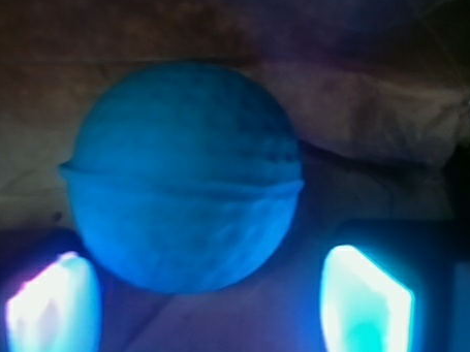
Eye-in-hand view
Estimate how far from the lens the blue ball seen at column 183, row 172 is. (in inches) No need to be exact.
2 in.
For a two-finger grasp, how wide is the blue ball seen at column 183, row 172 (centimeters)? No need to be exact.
4 cm.
